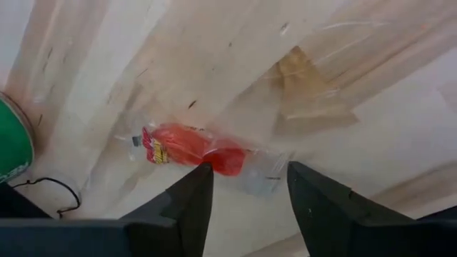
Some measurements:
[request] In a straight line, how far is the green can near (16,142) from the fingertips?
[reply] Approximately 127 mm.
